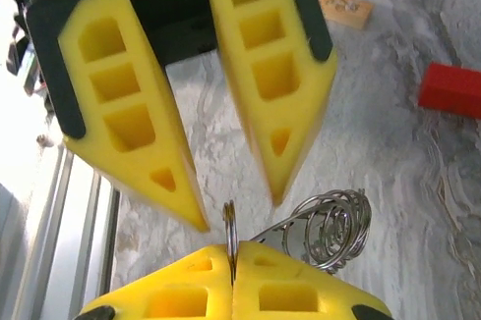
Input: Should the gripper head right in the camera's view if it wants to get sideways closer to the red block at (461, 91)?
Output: yes
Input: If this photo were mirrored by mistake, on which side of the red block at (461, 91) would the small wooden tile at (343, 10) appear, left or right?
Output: right
